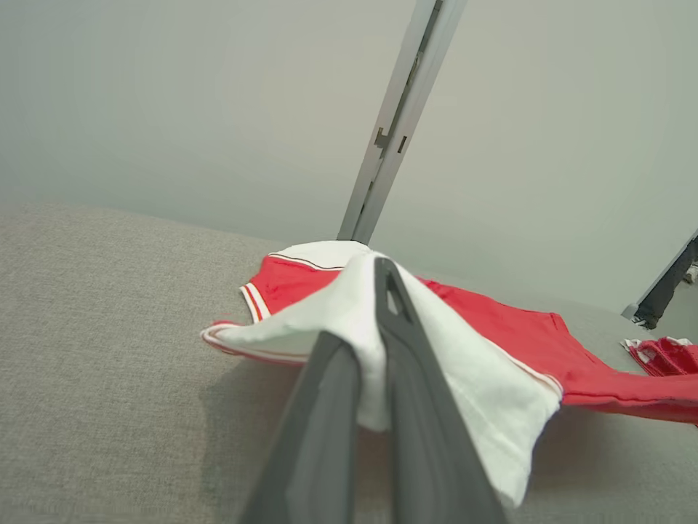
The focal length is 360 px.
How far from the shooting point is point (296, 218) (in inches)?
29.46

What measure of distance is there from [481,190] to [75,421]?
78.2 cm

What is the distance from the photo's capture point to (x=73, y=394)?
22.7cm

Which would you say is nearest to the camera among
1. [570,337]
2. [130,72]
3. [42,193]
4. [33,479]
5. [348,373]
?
[348,373]

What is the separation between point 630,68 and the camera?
2.238 ft

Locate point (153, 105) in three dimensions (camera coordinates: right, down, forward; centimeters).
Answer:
(-32.8, -26.5, 59.2)

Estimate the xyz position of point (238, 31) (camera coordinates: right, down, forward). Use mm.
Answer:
(-176, -371, 553)

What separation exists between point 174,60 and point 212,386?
54.4 centimetres

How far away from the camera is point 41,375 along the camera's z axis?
0.759 feet

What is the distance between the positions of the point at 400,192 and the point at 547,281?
1.758 ft

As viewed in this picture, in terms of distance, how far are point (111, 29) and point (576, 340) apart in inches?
32.69

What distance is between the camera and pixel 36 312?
0.881ft

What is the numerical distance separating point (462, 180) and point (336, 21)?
0.402 m

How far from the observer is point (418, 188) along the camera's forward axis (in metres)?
0.760

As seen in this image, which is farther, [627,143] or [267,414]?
[627,143]

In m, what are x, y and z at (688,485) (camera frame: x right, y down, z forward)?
(0.333, 0.220, 0.319)

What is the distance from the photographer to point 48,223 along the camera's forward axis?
0.365m

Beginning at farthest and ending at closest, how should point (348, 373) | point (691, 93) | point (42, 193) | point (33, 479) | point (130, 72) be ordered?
1. point (691, 93)
2. point (42, 193)
3. point (130, 72)
4. point (33, 479)
5. point (348, 373)

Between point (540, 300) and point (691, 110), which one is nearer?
point (540, 300)

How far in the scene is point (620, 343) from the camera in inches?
20.60

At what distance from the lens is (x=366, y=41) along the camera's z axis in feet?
1.937

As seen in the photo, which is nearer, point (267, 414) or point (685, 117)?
point (267, 414)

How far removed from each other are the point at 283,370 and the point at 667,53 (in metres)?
0.979
